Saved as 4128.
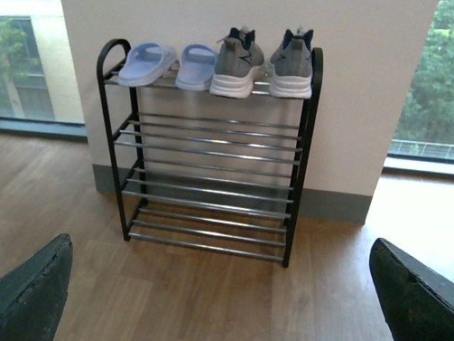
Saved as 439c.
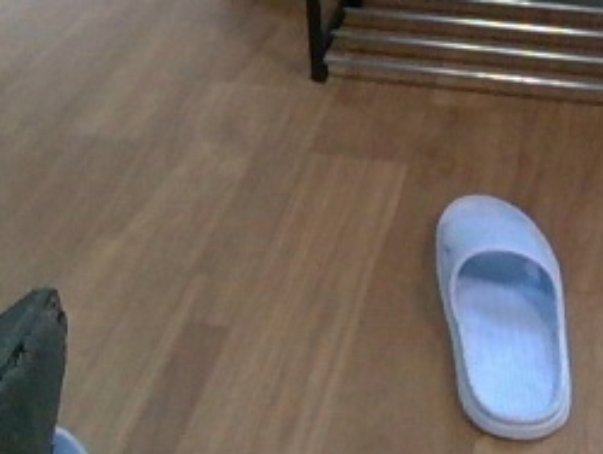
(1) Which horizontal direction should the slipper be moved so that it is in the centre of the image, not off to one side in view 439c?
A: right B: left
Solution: B
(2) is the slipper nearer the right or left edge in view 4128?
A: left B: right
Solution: A
